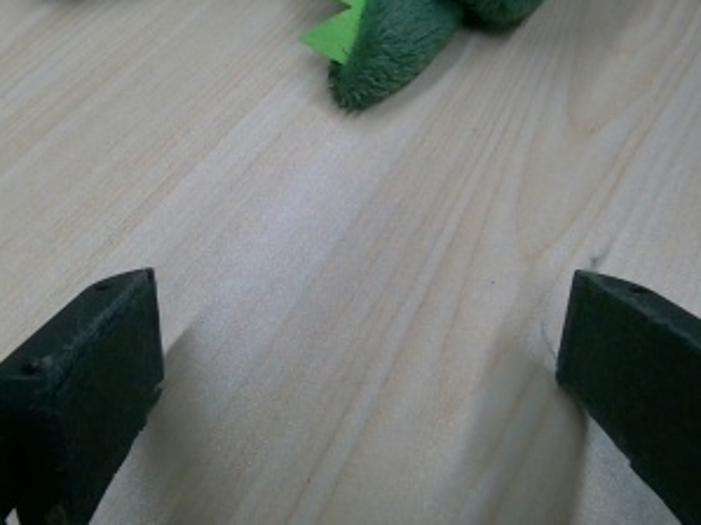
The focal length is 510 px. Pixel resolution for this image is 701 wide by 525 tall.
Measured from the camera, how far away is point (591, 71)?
15.0 centimetres

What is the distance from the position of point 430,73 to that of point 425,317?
0.07 m

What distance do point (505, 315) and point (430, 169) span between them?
41 millimetres

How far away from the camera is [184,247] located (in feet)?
0.38

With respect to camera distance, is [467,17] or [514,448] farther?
[467,17]

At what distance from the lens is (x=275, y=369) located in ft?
0.34

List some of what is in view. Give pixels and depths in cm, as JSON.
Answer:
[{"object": "cloth", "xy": [395, 31], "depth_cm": 13.2}]

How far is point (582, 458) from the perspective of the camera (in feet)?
0.33

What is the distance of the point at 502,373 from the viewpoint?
4.17 inches

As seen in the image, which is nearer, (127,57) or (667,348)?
(667,348)

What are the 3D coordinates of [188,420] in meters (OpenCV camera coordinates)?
(-0.032, 0.031, 0.097)

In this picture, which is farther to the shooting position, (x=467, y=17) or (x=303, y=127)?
(x=467, y=17)

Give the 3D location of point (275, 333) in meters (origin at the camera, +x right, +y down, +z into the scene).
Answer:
(-0.016, 0.015, 0.107)

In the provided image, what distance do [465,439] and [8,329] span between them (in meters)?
0.10

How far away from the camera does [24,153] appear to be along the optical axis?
12.5 centimetres

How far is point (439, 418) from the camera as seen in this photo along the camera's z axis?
0.331 feet

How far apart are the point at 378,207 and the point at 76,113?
85mm

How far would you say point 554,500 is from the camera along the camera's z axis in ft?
0.31
